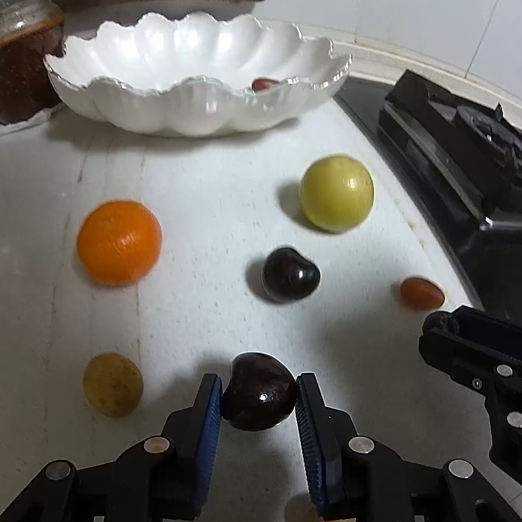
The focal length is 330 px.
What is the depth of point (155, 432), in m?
0.131
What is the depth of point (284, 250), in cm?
16.4
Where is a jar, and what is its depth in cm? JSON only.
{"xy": [19, 75], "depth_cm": 20.1}
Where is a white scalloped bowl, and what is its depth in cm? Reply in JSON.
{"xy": [160, 75], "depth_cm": 29.7}
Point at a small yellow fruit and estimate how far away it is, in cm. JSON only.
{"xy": [113, 380], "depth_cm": 11.9}
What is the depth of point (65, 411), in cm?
12.9
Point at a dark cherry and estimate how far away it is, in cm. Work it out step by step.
Position in the image: (260, 395)
Endpoints: (250, 430), (271, 356)
Span in the image = √((271 - 250)² + (430 - 356)²) = 77 px
Real span ≈ 2.9 cm
Distance from the camera = focal length · real span / span in the image = 330 · 2.9 / 77 = 12.4 cm
